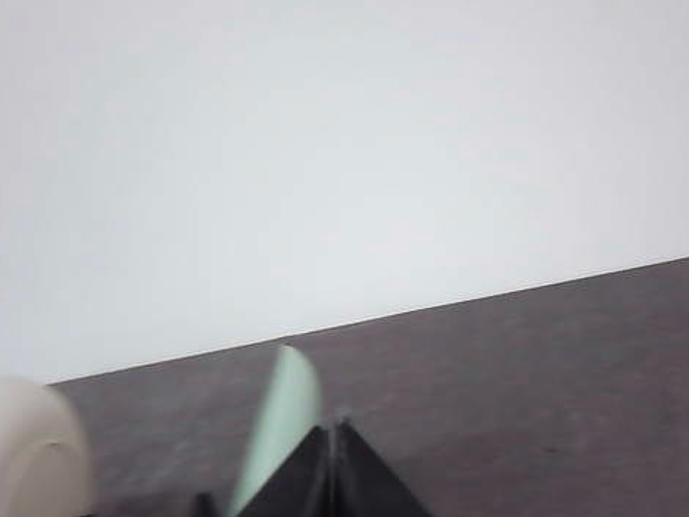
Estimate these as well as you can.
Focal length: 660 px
1. what is distance between the surface at (601, 221) and the surface at (414, 292)
21.7 centimetres
2. Tell me how far into the scene the surface at (601, 221) sits, measured from the camera.
73.5 centimetres
3. quick q: the green plate located at (276, 420) under 61 centimetres from the cam? (Y/N)
Y
4. Give me the range from the camera to the surface at (517, 171).
72.3 centimetres
5. How much distance separates the camera from the surface at (414, 292)?
78.3 centimetres
6. Please verify whether the lens is less than 200 centimetres from the surface at (463, 229). (Y/N)
Y
7. Please report the distance between the lens and the surface at (242, 401).
69.4 centimetres
